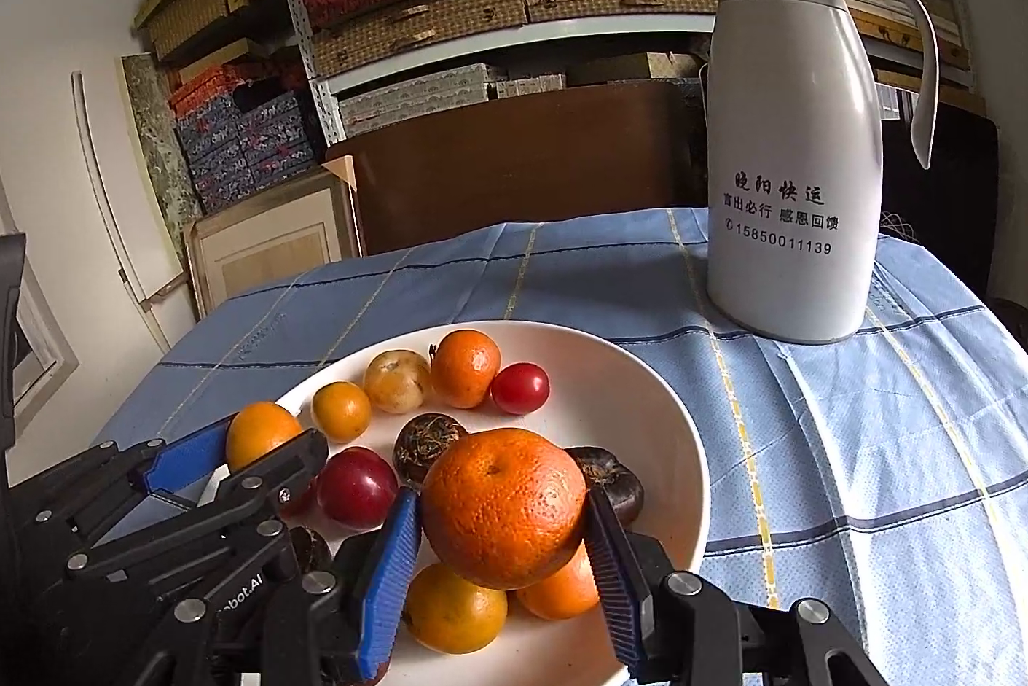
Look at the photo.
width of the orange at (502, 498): 42mm
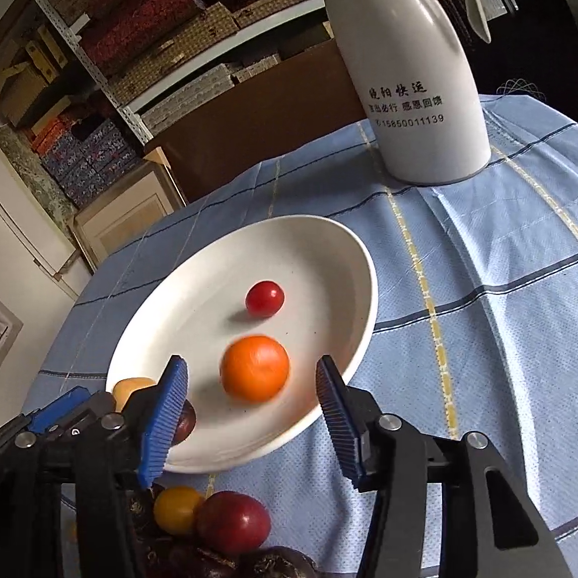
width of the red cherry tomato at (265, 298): 31mm
